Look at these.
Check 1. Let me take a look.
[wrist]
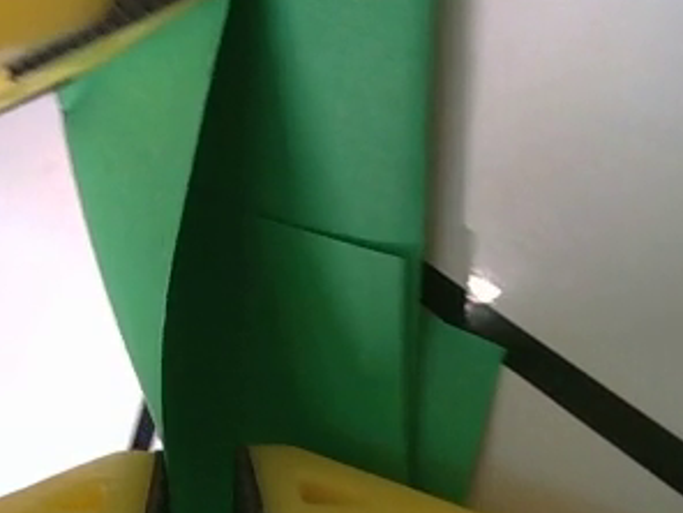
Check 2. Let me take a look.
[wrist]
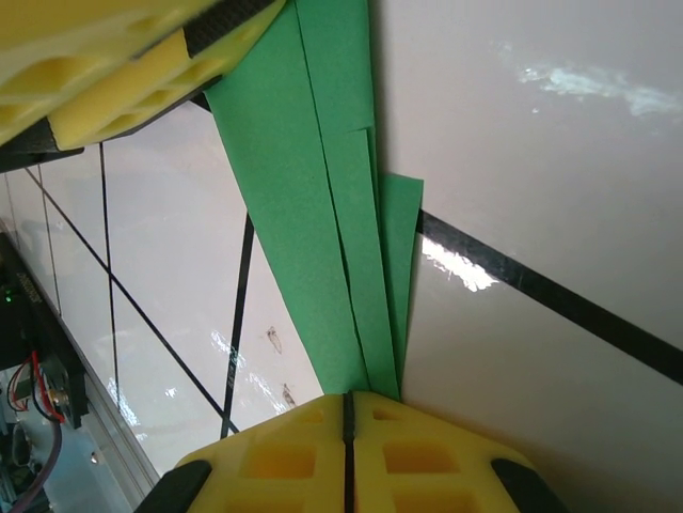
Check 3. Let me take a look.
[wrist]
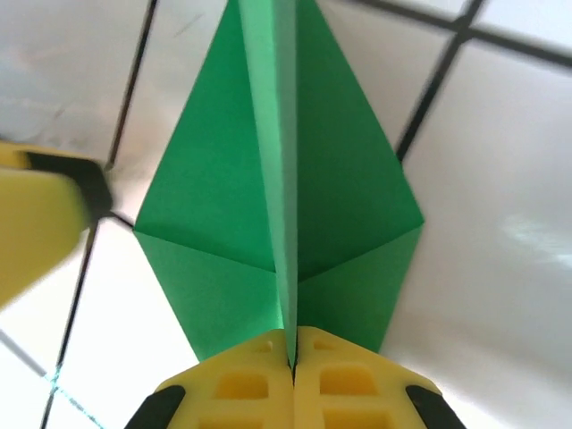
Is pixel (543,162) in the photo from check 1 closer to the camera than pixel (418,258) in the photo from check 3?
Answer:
Yes.
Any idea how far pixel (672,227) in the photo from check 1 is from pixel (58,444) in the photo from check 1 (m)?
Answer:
Approximately 0.096 meters.
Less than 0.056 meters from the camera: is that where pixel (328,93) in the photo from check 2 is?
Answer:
No.
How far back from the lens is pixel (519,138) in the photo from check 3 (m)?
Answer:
Approximately 0.087 meters.
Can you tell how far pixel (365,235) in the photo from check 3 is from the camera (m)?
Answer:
Approximately 0.099 meters.
